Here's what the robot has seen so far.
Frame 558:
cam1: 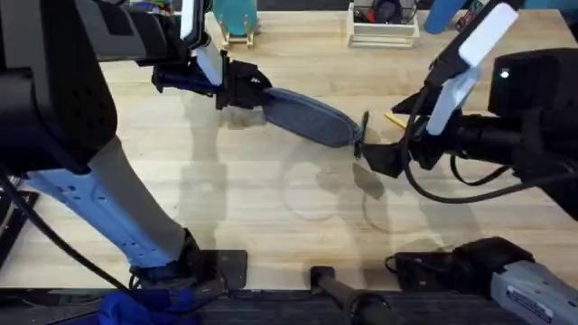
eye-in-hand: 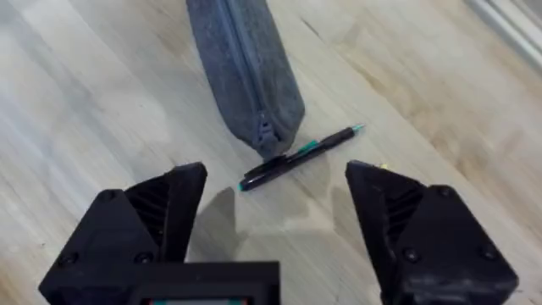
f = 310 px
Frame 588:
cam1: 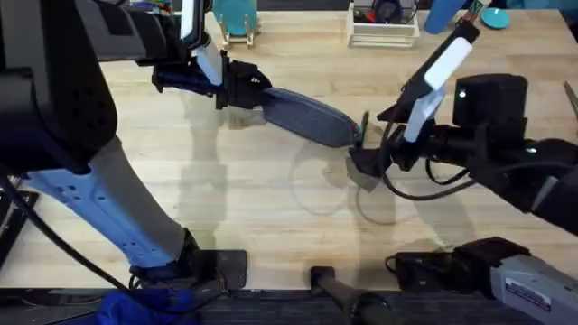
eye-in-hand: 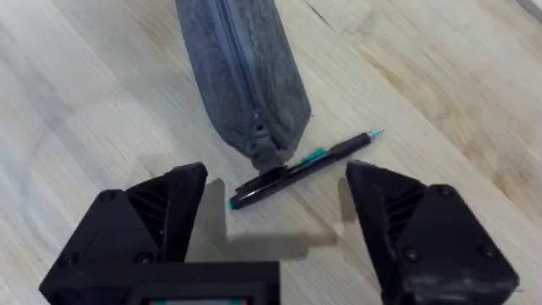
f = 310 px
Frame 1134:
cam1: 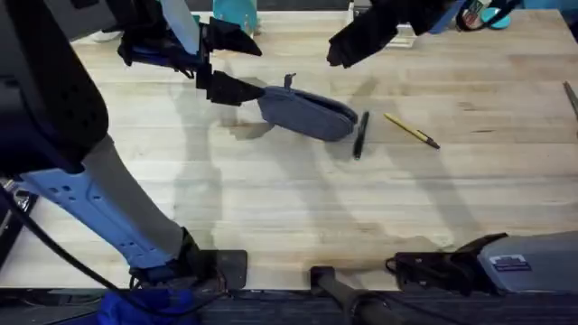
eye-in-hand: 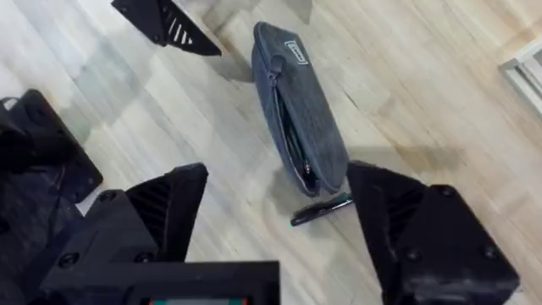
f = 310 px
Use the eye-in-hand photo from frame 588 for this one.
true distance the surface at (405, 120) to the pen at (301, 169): 4.2 inches
